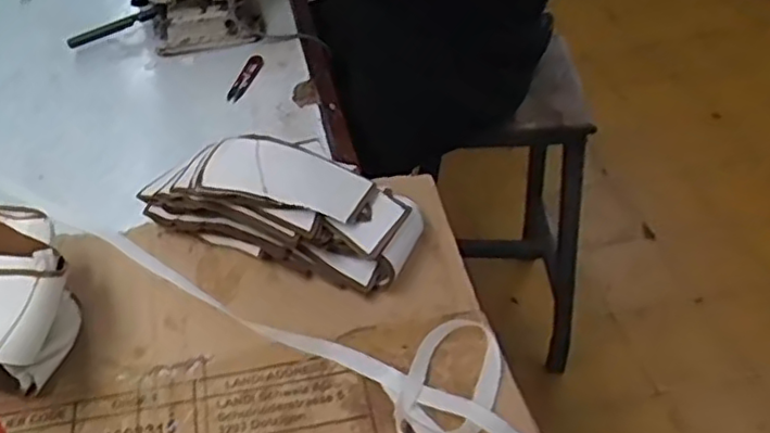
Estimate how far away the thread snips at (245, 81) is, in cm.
93.3
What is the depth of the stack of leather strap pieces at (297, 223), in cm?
68.7
